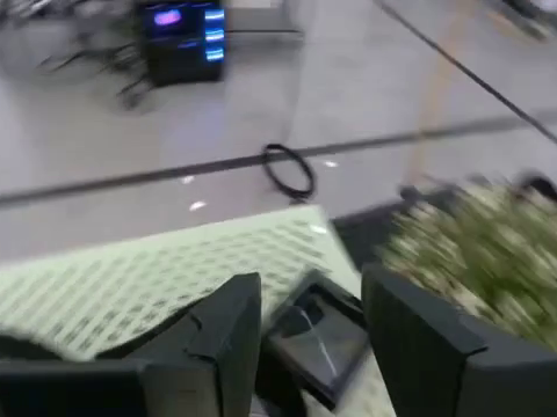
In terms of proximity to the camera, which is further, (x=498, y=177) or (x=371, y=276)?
(x=498, y=177)

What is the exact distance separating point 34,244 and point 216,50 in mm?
1465

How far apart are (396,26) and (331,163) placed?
6.623 ft

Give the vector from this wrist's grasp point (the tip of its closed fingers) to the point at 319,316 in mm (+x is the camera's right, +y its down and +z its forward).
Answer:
(17, 47, 121)

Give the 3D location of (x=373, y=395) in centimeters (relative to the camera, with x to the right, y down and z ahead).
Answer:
(5.6, 11.2, 22.2)

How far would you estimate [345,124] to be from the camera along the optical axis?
7.001ft

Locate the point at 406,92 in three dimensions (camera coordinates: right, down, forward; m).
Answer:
(0.832, -0.758, 2.454)

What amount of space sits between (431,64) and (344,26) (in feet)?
2.58

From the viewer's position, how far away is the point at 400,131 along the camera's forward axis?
7.047 feet

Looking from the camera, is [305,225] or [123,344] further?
[305,225]

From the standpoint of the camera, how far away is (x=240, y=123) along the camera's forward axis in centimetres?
202.9

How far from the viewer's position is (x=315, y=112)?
217.5 centimetres

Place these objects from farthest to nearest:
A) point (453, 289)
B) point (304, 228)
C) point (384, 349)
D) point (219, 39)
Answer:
1. point (219, 39)
2. point (304, 228)
3. point (453, 289)
4. point (384, 349)

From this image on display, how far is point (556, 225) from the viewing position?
26.7 cm

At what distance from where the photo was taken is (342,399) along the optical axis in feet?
0.71

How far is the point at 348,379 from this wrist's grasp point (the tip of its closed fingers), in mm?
138

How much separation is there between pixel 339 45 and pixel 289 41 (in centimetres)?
37.7

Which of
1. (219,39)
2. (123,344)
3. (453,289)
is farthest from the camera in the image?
(219,39)

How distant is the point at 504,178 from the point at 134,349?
7.041 ft

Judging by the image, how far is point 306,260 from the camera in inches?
11.46

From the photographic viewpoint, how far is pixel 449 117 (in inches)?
90.60

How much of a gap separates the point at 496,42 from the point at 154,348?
3889mm

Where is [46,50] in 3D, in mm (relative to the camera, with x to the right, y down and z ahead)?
(-1462, -999, 2338)

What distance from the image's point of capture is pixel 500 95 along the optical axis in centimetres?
258.2

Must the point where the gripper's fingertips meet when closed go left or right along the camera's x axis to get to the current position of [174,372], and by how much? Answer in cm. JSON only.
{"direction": "left", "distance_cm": 2.0}

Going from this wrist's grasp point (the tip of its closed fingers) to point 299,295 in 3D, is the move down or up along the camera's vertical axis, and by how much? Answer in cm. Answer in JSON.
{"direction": "down", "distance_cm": 3.5}

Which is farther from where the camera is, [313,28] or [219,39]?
[313,28]
